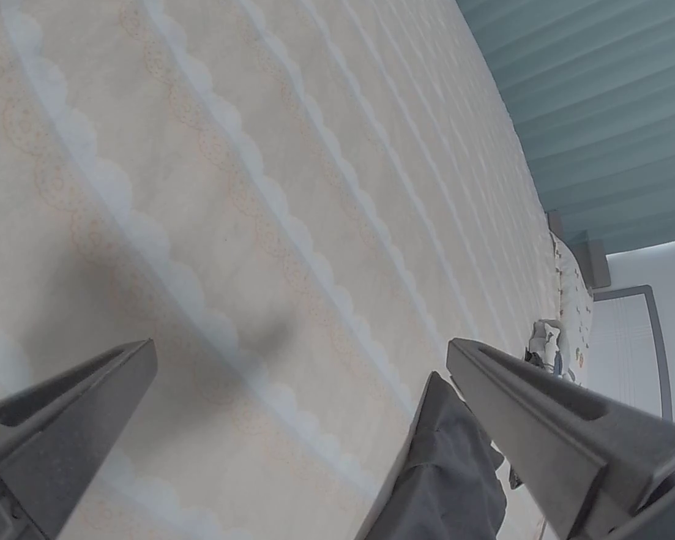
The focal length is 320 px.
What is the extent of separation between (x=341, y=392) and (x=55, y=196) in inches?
7.74

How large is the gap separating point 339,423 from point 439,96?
1.472 feet

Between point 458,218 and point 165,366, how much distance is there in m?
0.38

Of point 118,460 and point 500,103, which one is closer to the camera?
point 118,460

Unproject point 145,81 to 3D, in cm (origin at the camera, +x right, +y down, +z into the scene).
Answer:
(-9.4, -8.9, 11.9)

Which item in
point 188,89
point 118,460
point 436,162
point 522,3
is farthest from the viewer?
point 522,3

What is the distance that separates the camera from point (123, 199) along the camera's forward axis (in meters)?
0.12

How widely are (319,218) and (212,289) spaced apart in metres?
0.09

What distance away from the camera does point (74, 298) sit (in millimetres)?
101

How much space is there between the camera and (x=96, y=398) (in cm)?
6.1

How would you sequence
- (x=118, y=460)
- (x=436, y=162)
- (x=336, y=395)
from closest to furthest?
(x=118, y=460) < (x=336, y=395) < (x=436, y=162)

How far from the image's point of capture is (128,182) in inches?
4.59

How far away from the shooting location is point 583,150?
1.27m

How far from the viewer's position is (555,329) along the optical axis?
741 mm

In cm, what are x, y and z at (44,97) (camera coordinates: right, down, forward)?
(-12.2, -6.5, 8.4)

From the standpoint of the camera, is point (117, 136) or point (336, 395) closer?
point (117, 136)

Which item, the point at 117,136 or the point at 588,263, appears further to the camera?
the point at 588,263

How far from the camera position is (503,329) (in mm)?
527

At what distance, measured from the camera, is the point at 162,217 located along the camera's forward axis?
0.13 m

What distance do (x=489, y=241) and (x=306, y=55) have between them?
42.8cm

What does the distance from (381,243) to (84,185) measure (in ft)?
0.69

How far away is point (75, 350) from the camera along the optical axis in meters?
0.10

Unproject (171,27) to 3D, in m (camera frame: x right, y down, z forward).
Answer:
(-0.091, -0.131, 0.126)
